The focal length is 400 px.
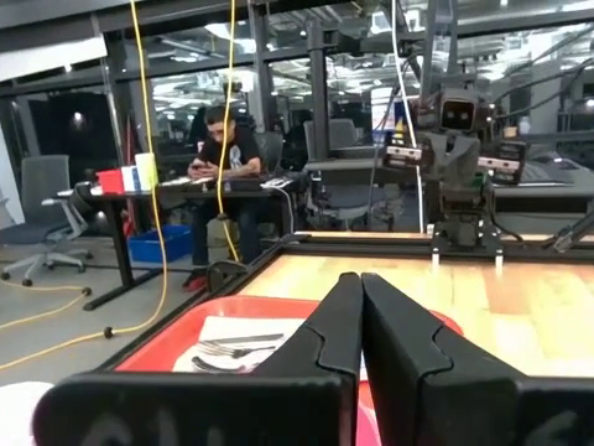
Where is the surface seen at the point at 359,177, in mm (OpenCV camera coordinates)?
(171, -123, 1090)

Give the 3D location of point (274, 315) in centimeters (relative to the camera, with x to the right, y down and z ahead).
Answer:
(-3.1, 12.8, 55.9)

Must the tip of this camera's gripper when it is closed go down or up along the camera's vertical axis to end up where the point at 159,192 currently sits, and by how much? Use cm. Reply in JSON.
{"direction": "up", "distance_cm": 18.1}

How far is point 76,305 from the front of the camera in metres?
2.592

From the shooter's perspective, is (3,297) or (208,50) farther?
(208,50)

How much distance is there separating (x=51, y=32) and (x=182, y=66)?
1132 millimetres

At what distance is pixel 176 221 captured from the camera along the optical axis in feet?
12.028

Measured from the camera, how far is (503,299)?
55.5 centimetres

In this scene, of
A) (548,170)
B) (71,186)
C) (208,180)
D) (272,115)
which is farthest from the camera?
(272,115)

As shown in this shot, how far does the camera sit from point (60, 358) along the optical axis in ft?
6.559

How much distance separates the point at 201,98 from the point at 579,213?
333.5 cm

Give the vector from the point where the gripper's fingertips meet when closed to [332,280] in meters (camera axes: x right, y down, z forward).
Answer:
(0.046, 0.077, 0.566)

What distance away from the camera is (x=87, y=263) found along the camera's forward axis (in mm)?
3316

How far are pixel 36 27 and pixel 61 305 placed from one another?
2512mm

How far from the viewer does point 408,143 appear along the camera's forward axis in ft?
1.919

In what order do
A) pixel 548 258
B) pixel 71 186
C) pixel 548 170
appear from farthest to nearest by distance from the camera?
pixel 71 186, pixel 548 170, pixel 548 258

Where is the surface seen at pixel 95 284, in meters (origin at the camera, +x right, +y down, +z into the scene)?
(-1.436, 0.439, 2.902)

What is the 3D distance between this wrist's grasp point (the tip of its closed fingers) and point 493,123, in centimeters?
50.8

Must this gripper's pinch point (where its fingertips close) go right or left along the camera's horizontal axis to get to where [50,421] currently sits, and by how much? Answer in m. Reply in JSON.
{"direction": "left", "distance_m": 0.036}

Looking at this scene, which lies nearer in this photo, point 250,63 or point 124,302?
point 124,302

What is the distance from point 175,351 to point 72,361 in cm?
182.7

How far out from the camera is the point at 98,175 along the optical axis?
227.6 cm

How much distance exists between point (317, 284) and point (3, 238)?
3.278 meters

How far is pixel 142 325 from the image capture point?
2276mm

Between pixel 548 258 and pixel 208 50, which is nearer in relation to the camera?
pixel 548 258

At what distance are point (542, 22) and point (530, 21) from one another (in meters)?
0.092

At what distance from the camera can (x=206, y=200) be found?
7.755ft
